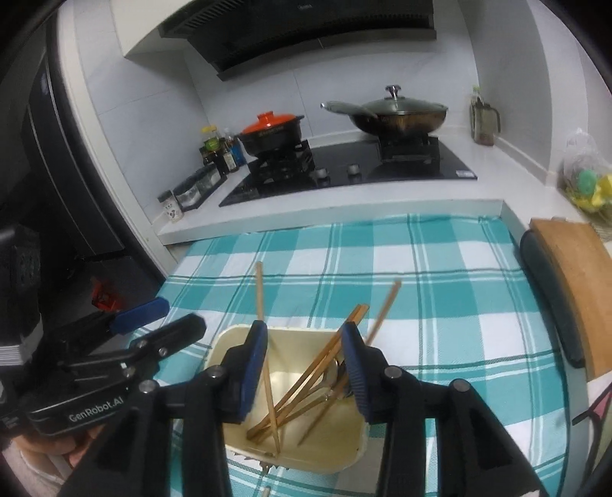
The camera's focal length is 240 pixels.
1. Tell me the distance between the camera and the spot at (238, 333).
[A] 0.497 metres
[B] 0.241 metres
[B] 0.241 metres
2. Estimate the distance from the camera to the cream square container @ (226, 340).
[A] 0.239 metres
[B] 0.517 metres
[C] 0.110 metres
[A] 0.239 metres
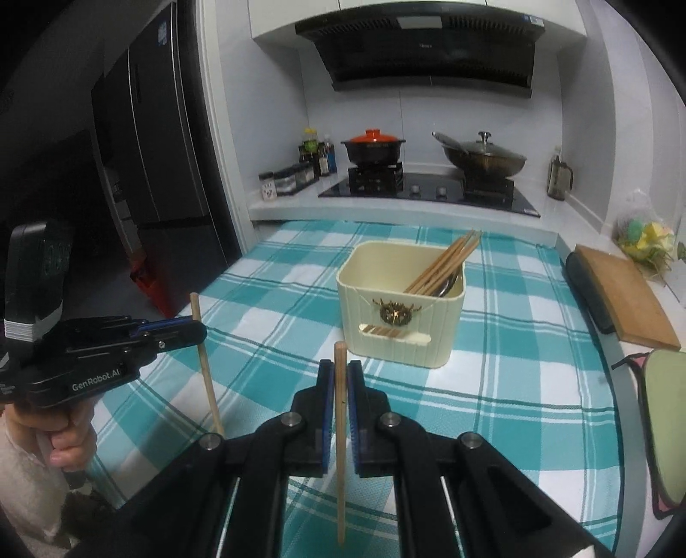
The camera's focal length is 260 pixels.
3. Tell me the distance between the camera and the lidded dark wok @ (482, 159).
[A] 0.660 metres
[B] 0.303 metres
[A] 0.660 metres
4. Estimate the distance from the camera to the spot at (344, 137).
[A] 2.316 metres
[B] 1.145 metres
[B] 1.145 metres
